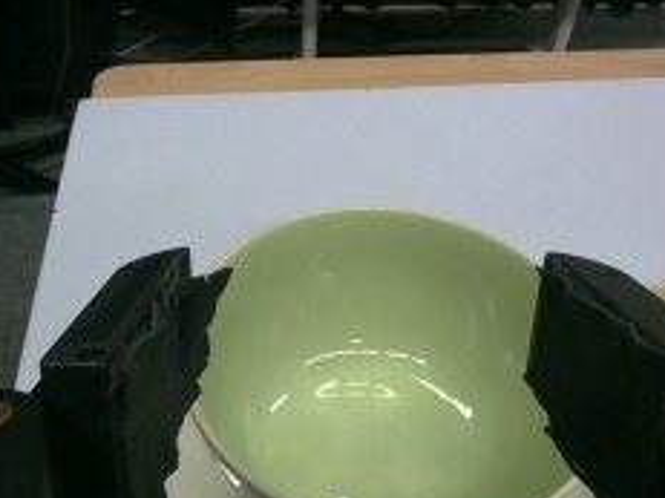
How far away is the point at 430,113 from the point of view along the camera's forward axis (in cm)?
43.4

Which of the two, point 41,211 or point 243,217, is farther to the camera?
point 41,211

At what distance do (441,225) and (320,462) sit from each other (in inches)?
3.57

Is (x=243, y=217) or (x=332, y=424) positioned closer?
(x=332, y=424)

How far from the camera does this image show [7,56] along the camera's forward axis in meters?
1.36

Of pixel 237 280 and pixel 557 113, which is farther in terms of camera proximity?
pixel 557 113

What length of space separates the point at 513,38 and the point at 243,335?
82.92 inches

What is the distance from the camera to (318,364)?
23.1 cm

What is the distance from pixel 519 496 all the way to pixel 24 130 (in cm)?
153.3

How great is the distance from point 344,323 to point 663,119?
33.5 centimetres

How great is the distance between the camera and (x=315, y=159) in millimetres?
382

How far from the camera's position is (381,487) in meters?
0.20

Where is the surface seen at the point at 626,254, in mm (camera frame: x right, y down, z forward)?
(153, 3, 332)

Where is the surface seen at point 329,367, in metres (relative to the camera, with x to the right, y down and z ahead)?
(-0.001, 0.044, 0.232)

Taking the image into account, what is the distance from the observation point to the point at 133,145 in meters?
0.38

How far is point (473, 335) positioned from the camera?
8.70 inches

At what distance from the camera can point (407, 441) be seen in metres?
0.22

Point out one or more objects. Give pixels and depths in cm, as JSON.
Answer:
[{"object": "green bowl", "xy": [390, 375], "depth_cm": 23.3}]
